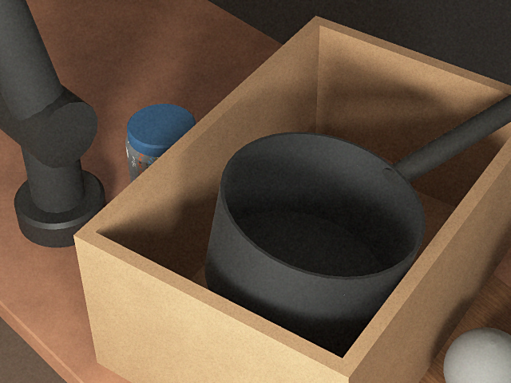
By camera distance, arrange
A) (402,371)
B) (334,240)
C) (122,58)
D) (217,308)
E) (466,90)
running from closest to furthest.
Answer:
(217,308)
(402,371)
(334,240)
(466,90)
(122,58)

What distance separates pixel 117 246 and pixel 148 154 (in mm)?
172

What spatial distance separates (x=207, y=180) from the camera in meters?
0.990

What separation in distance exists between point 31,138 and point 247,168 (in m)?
0.220

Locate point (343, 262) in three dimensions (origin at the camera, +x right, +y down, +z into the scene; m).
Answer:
(0.078, 0.063, 0.926)

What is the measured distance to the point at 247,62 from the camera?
1309 millimetres

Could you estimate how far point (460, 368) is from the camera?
0.891 metres

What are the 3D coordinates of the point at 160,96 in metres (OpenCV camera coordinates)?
(-0.114, -0.115, 1.262)

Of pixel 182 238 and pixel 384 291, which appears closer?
pixel 384 291

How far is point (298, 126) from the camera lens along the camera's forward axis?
1121mm

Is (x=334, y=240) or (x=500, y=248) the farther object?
(x=500, y=248)

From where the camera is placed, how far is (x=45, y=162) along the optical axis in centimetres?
99.2

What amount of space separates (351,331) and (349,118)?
345 millimetres

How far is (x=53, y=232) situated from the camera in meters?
1.059

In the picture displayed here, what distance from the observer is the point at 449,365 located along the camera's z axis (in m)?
0.903

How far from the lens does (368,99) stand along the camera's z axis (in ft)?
3.583

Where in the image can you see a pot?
[324, 227]

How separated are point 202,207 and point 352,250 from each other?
0.517ft
